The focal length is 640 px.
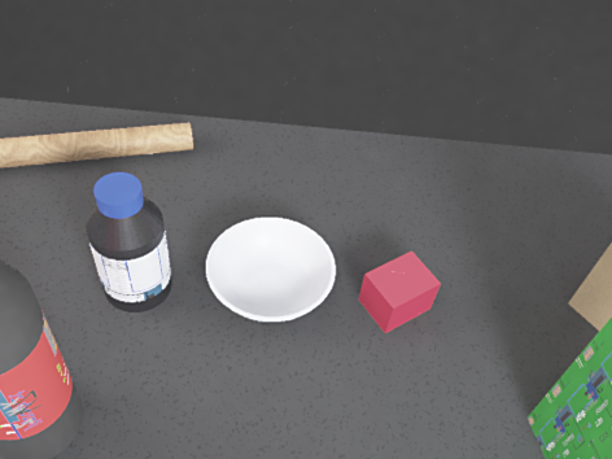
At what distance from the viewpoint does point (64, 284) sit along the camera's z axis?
0.514m

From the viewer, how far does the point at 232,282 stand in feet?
1.706

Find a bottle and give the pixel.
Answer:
(129, 244)

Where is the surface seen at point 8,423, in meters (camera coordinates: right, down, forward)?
(-0.171, 0.112, 0.375)

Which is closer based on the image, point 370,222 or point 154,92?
point 370,222

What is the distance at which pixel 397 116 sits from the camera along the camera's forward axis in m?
1.637

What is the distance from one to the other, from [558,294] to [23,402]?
1.380ft

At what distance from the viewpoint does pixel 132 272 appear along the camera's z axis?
464 mm

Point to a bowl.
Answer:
(270, 269)

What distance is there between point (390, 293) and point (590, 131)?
1400 millimetres

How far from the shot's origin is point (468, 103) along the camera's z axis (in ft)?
5.574

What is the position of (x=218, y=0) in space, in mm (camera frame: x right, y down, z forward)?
(-252, -663, 1902)

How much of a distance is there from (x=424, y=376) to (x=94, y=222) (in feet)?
0.872

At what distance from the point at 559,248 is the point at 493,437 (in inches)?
8.21

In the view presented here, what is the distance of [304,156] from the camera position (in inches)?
24.86

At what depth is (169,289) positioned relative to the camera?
0.513 m

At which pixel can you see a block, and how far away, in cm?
[398,291], 49.1 cm

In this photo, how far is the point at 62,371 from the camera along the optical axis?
39.5 centimetres
